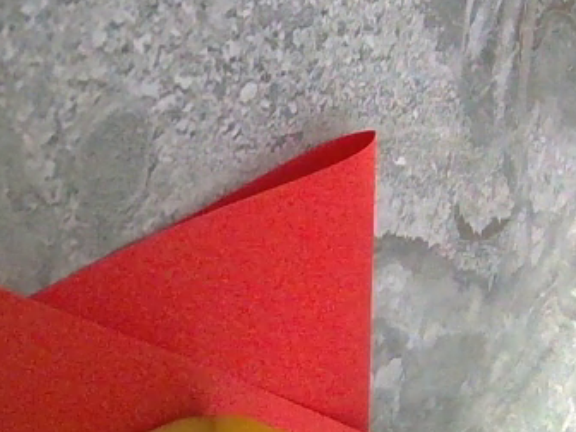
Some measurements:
**Question:** At what distance from the camera does the spot at pixel x=33, y=278 appear in centimetres?
**Answer:** 6.6

**Question:** Compare the depth of the spot at pixel x=30, y=314 and the spot at pixel x=326, y=381; which is closer to the camera?
**Answer:** spot at pixel x=30, y=314

**Question:** Less than 6 cm between the lens and the spot at pixel x=282, y=283? (yes/no)
**Answer:** no

**Question:** Compute the norm of the vector from the spot at pixel x=211, y=36 to the spot at pixel x=30, y=314. I need it in centimetres.
**Answer:** 3.9

**Question:** How far does the camera sit from the spot at pixel x=211, y=36 in centimetres?
**Answer:** 8.0

**Question:** How far apart are the spot at pixel x=324, y=175 and the spot at pixel x=318, y=321 in real space, point to point in centimetres?
**Answer:** 2.2

